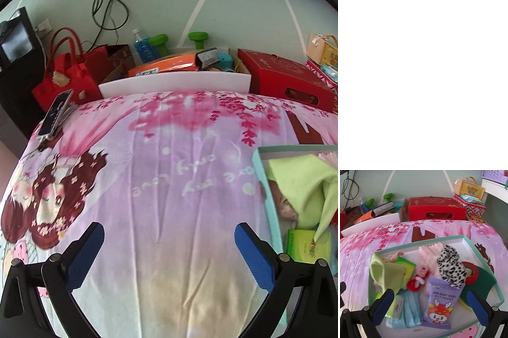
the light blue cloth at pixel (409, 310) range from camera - 13.7 centimetres
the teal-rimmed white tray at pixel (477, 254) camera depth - 21.9 centimetres
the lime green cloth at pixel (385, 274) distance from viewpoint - 13.0 centimetres
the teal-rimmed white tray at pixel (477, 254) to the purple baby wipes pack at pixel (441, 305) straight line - 17.9 centimetres
